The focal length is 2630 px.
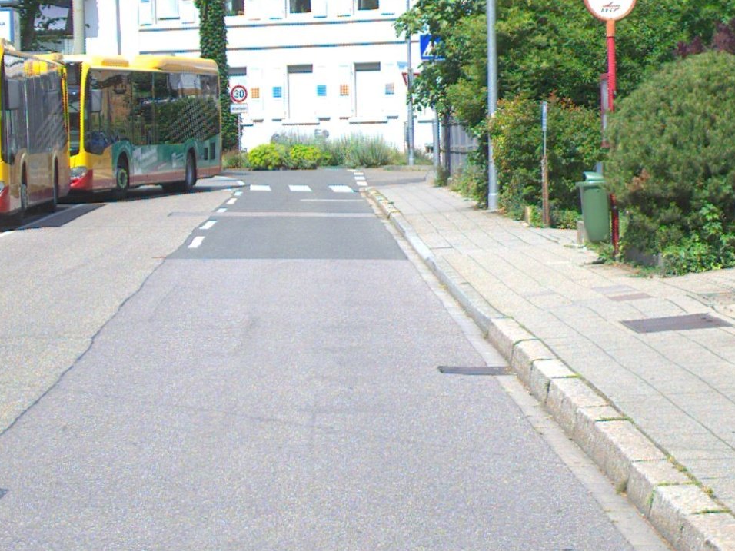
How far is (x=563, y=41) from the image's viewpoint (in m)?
41.8

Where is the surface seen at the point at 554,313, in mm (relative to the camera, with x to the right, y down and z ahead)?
(1506, 305, 21250)

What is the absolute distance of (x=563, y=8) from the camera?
4217cm

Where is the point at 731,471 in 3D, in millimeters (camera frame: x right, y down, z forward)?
(1586, 847, 11530)

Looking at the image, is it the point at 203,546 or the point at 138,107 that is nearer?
the point at 203,546

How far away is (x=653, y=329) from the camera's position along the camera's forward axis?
18980 mm

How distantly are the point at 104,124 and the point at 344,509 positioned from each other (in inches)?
1674

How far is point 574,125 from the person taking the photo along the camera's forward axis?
3810 cm

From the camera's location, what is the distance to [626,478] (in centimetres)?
1238

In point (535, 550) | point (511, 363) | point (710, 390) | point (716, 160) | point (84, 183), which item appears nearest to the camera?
point (535, 550)

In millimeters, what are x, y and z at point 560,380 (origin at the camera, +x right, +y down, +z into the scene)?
(1187, 639, 16208)

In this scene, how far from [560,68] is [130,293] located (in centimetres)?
1757

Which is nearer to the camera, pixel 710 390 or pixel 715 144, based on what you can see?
pixel 710 390

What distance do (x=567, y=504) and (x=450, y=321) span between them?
11.0 meters

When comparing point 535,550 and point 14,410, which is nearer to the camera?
point 535,550

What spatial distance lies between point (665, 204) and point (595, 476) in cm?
1224

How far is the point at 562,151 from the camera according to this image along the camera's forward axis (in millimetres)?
38284

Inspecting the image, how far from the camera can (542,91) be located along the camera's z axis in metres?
38.8

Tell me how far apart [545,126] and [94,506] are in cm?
2799

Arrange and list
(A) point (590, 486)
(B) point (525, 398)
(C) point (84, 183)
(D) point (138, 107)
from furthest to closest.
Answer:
1. (D) point (138, 107)
2. (C) point (84, 183)
3. (B) point (525, 398)
4. (A) point (590, 486)

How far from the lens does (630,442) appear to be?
1259cm

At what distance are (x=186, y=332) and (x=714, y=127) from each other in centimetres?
615

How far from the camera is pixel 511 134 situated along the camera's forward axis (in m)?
42.5
